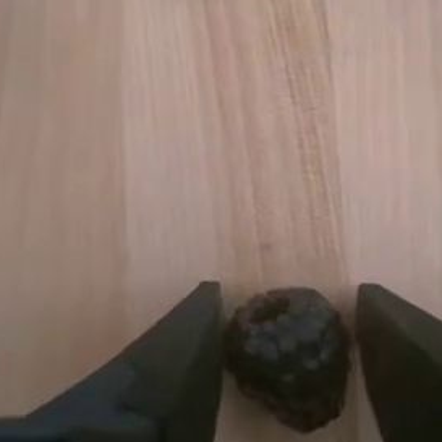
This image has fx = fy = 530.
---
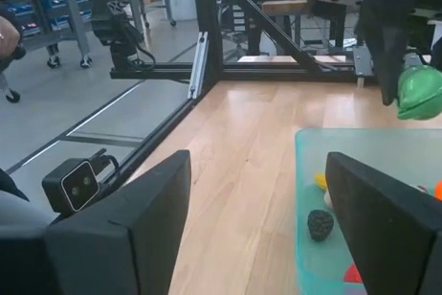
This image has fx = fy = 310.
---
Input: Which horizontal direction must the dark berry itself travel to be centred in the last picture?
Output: left
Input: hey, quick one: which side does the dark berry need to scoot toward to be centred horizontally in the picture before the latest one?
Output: left
